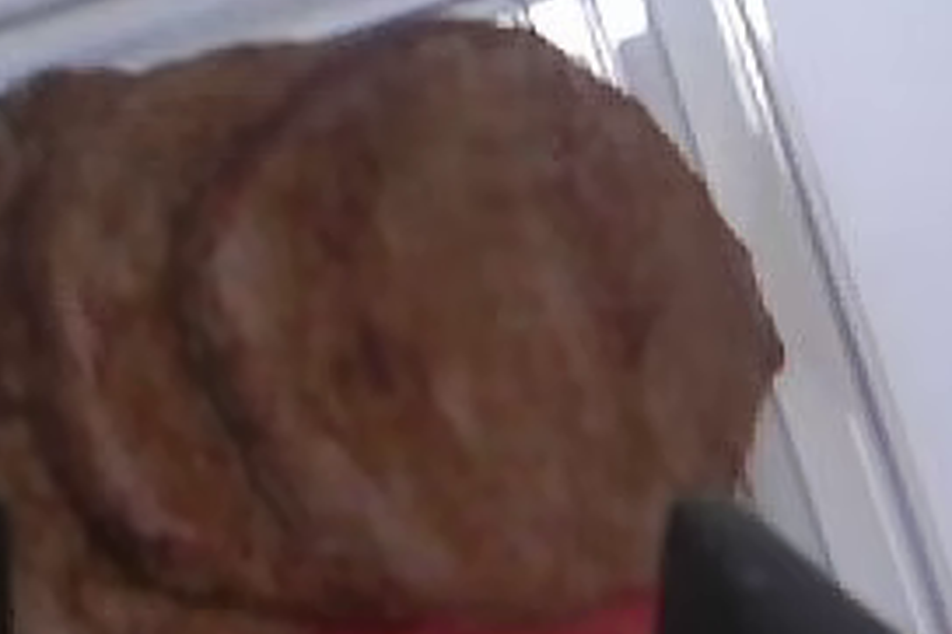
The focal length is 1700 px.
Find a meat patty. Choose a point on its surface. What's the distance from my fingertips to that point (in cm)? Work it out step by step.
Where the fingertips would meet: pixel (332, 626), depth ~ 12.2 cm
Meat patty: pixel (474, 309), depth ~ 23.4 cm
Forward = object depth - fingertip depth = 23.4 - 12.2 = 11.2 cm
Right of the fingertips ~ 1.9 cm
Down from the fingertips ~ -2.1 cm
Distance = sqrt(forward**2 + right**2 + down**2) = sqrt(11.2**2 + 1.9**2 + (-2.1)**2) = 11.6 cm
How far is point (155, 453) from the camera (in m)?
0.221
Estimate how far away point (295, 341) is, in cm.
22.0
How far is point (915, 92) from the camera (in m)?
0.274
